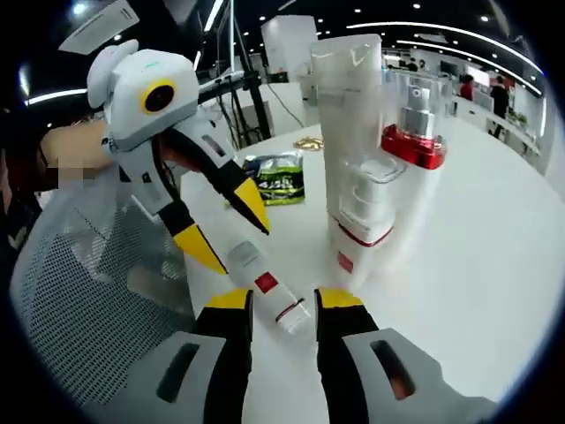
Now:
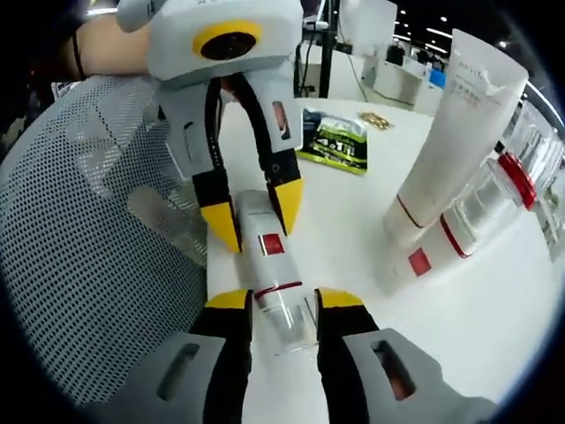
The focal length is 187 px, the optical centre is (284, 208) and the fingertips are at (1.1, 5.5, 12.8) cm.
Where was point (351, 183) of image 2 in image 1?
[296, 212]
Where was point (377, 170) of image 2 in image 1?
[316, 191]
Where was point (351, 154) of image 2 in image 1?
[290, 186]
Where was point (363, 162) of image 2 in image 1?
[301, 189]
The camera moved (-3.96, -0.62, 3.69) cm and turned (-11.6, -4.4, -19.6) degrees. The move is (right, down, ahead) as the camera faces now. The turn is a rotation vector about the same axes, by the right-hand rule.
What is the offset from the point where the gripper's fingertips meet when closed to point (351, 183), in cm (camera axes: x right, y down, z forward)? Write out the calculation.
Same point in image 1: (296, 212)
Lens distortion: too large to triangulate
Depth by eye ≈ 19.7 cm
Right of the camera ≈ 7.5 cm
Down from the camera ≈ -2.8 cm
From the fingertips = (right, down, depth) − fingertips = (7.5, -2.8, 19.7) − (1.1, 5.5, 12.8) = (6.4, -8.3, 6.9) cm
Is that point where the fingertips would close? no
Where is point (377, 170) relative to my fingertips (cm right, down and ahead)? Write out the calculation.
Same point in image 1: (316, 191)
Lens distortion: too large to triangulate
Depth by eye ≈ 21.5 cm
Right of the camera ≈ 12.0 cm
Down from the camera ≈ -5.0 cm
From the fingertips = (right, down, depth) − fingertips = (12.0, -5.0, 21.5) − (1.1, 5.5, 12.8) = (10.9, -10.5, 8.7) cm
Is that point where the fingertips would close? no
